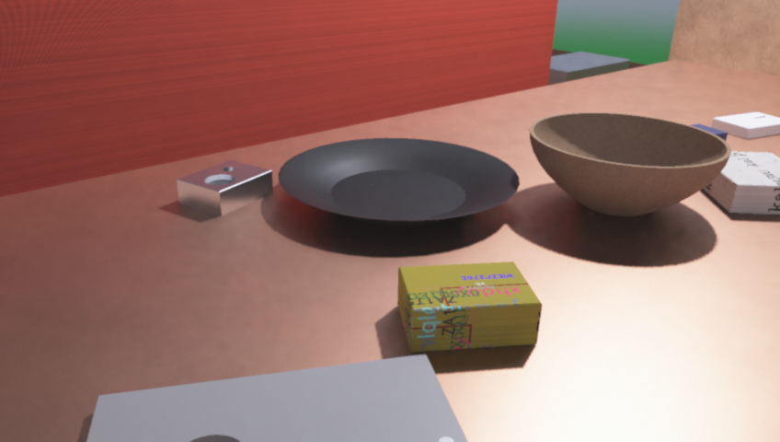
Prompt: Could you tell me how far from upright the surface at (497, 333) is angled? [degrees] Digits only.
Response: 0

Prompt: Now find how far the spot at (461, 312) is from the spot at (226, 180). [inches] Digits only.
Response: 11.2

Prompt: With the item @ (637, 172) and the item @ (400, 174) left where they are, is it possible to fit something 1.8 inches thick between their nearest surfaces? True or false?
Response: false

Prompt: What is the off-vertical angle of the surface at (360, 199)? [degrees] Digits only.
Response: 90

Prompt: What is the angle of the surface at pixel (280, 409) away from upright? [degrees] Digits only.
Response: 90

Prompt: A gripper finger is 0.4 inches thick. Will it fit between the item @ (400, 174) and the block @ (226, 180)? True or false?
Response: false

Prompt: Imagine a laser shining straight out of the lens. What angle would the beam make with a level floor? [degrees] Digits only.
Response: 24

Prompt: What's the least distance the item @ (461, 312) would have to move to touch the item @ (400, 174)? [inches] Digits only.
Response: 3.1

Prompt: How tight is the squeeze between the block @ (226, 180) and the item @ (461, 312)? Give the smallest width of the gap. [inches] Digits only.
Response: 7.7

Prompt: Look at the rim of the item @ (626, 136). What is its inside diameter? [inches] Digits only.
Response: 6.1

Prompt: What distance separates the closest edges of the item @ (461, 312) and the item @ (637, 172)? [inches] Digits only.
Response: 5.2

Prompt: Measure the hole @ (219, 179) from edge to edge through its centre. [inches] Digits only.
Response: 1.0

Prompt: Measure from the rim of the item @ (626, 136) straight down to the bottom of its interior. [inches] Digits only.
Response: 2.2

